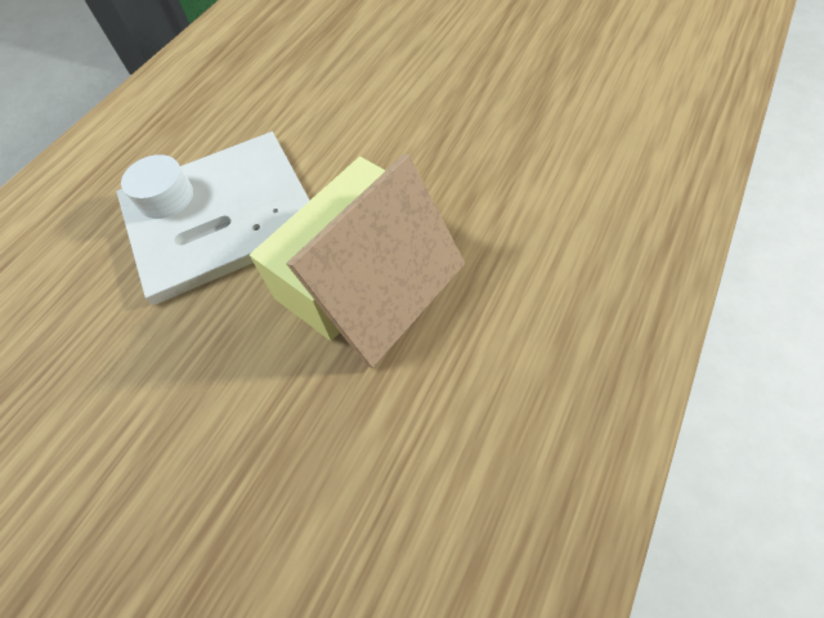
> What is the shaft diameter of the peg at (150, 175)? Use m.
0.045m
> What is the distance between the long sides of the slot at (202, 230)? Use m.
0.013m
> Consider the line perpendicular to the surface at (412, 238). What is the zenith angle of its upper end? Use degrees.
60 deg
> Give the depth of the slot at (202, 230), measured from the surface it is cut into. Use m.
0.008m
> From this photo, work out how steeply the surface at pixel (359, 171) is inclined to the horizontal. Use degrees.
0 deg
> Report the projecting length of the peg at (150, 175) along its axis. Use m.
0.024m
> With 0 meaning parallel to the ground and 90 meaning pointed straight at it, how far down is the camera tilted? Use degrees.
60 deg
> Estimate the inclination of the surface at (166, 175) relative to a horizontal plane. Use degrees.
0 deg
